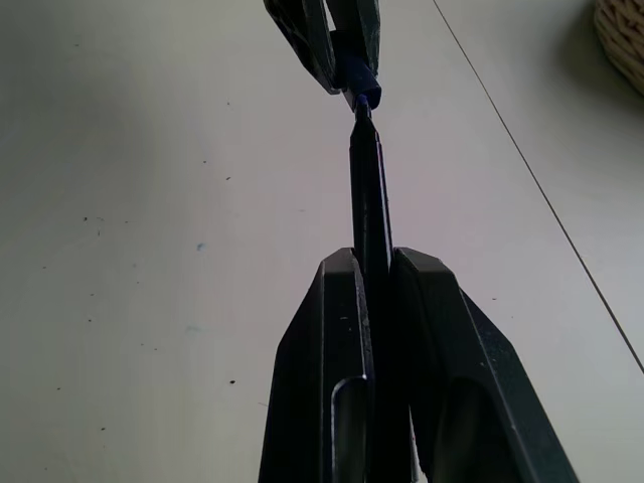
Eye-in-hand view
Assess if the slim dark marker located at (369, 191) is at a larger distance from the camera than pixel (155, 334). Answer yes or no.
no

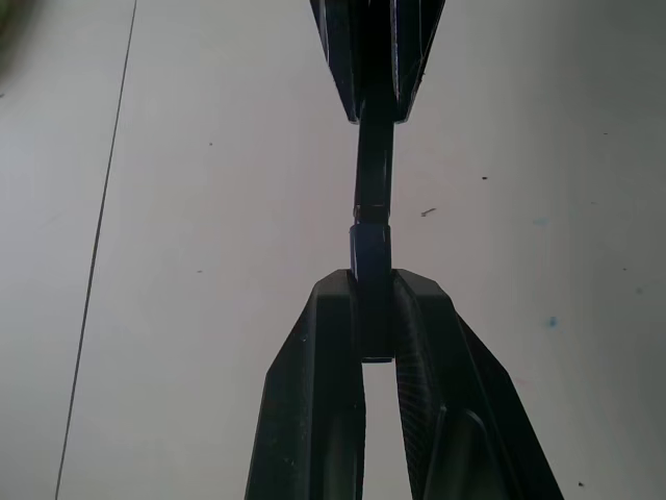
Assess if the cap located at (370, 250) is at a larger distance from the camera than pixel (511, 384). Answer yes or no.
yes

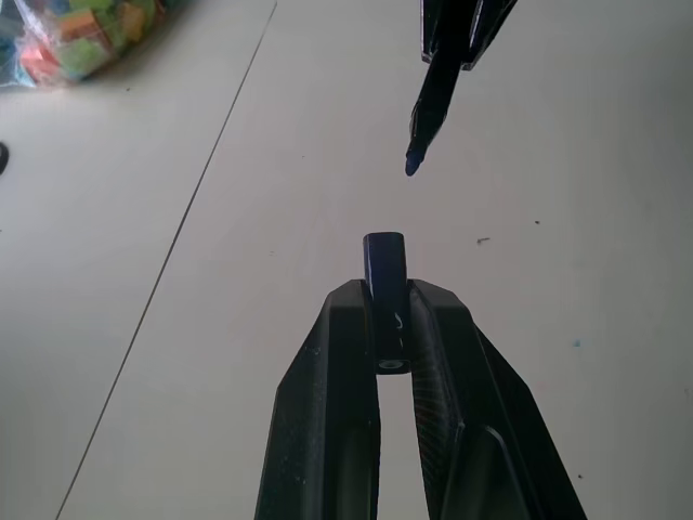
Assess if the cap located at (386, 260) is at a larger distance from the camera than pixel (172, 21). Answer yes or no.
no

